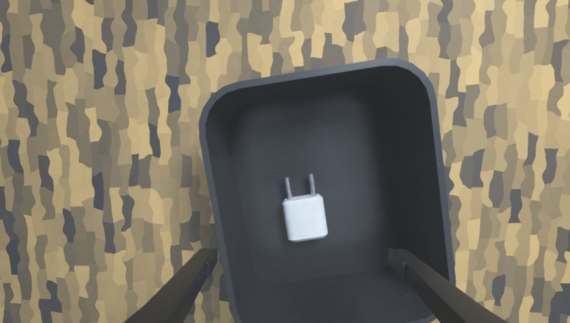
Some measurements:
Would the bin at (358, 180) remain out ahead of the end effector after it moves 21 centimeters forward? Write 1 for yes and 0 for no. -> 0
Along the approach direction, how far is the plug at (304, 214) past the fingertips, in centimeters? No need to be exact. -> 8 centimeters
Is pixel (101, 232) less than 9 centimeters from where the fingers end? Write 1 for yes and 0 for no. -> 0
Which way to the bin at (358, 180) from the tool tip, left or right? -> Right
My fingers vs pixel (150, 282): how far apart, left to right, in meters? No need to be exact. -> Left 0.12 meters
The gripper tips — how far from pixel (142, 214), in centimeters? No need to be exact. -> 16 centimeters
